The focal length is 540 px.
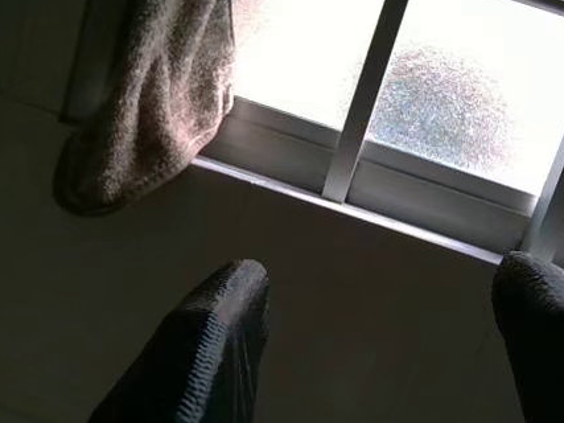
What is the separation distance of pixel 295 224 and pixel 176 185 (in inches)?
3.50

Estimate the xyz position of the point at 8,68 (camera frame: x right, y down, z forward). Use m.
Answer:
(-0.195, -0.102, 0.408)

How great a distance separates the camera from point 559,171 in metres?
0.402

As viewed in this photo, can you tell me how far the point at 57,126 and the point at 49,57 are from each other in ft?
0.157

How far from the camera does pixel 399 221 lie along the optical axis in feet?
1.419

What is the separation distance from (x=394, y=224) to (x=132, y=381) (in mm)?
346

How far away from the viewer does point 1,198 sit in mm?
420

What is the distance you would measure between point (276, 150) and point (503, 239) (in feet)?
0.674

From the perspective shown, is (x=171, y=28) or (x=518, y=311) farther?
(x=171, y=28)

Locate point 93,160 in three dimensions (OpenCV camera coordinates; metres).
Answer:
(-0.119, -0.032, 0.354)

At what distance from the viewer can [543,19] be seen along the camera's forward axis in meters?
0.422

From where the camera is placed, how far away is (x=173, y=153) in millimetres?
368

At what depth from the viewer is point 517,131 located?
0.435 metres

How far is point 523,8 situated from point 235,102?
249 mm

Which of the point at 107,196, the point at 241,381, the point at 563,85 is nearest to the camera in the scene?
the point at 241,381

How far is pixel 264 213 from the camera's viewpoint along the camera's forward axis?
381 millimetres

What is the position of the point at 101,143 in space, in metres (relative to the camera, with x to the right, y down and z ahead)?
(-0.114, -0.043, 0.354)

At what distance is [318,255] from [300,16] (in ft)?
0.690

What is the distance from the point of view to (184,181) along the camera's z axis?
388mm

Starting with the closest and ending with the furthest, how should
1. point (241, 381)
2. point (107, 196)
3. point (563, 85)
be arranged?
point (241, 381) < point (107, 196) < point (563, 85)

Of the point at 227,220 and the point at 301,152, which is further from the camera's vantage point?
the point at 301,152

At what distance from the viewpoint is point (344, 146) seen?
16.53 inches

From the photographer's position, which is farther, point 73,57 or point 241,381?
point 73,57
